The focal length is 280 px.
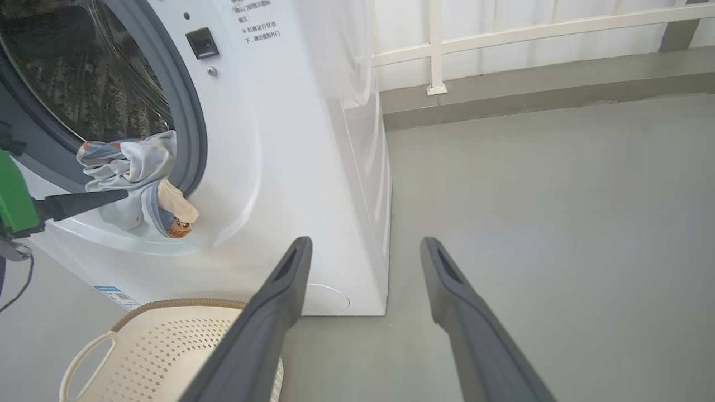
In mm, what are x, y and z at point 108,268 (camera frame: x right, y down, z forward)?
(-421, 115, 445)

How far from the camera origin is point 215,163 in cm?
30.0

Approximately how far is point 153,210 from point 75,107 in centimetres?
35.4

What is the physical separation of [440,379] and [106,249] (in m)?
0.54

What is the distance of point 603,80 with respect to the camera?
79.9 cm

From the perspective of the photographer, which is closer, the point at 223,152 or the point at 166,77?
the point at 166,77

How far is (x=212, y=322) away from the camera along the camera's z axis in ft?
1.45

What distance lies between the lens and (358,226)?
1.038ft

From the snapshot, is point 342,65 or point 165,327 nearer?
point 342,65

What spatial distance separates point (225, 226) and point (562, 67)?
3.774 ft

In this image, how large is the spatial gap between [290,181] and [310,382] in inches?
13.19

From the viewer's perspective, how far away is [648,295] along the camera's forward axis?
39.7 cm

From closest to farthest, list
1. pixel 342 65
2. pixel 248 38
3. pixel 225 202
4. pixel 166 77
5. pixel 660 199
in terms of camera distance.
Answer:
pixel 248 38 → pixel 166 77 → pixel 342 65 → pixel 225 202 → pixel 660 199

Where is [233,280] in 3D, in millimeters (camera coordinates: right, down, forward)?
(-194, 124, 424)

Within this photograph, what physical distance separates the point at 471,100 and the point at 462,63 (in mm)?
193

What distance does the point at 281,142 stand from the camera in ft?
0.82

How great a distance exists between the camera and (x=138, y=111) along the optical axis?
1.879 feet

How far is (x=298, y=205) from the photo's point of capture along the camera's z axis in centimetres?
30.1

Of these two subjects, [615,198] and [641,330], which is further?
[615,198]

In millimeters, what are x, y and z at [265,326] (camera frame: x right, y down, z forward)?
(-21, 29, 62)

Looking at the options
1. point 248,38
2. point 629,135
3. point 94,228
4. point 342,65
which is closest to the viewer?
point 248,38

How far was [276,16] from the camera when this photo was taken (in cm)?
18.6

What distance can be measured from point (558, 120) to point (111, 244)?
3.535 ft
